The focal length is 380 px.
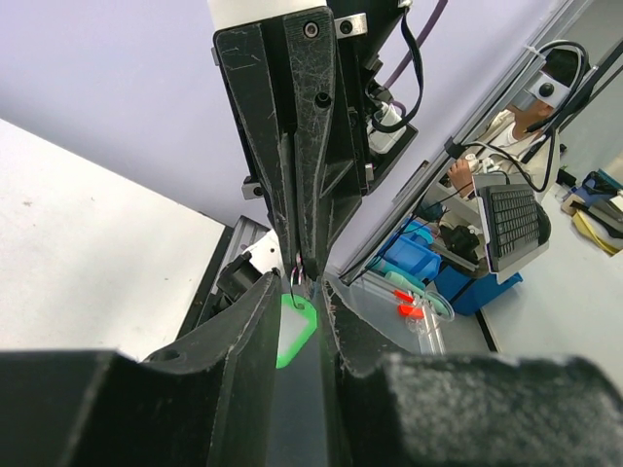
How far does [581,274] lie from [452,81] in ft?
7.159

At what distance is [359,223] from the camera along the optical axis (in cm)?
87.8

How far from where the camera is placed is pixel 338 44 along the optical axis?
19.7 centimetres

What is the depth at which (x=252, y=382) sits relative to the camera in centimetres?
8.6

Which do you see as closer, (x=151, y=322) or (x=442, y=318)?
(x=151, y=322)

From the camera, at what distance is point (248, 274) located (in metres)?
0.575

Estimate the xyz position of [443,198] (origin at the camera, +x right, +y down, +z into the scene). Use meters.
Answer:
(0.292, -0.085, 0.833)

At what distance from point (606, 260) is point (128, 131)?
2567 mm

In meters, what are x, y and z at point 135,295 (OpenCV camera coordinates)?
(-0.283, 0.094, 0.621)

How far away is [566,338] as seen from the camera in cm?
220.1

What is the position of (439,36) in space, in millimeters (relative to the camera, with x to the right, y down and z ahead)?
(223, -345, 650)

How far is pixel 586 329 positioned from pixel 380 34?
2.494 metres

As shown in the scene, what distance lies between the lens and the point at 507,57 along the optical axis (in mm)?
659

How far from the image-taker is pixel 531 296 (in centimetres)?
253.0

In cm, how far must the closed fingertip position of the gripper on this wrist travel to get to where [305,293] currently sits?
1.1

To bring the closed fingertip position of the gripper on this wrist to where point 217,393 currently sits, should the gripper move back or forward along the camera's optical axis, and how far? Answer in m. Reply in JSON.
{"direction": "back", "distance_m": 0.094}

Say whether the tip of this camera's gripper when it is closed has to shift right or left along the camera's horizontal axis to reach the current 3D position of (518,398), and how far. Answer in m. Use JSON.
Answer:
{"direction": "right", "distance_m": 0.022}

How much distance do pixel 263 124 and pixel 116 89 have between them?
2.337 ft

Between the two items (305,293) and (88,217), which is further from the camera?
(88,217)

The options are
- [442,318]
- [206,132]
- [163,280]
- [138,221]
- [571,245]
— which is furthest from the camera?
[571,245]

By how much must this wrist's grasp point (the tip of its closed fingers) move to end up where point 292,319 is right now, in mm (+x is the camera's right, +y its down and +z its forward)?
(-2, 16, 6)

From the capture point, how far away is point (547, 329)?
2.330m

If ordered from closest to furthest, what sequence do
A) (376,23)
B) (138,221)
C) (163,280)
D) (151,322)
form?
(376,23), (151,322), (163,280), (138,221)

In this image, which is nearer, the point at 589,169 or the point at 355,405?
the point at 355,405

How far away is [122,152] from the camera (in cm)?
82.1

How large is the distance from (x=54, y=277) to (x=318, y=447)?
0.482m

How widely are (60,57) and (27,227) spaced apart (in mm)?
345
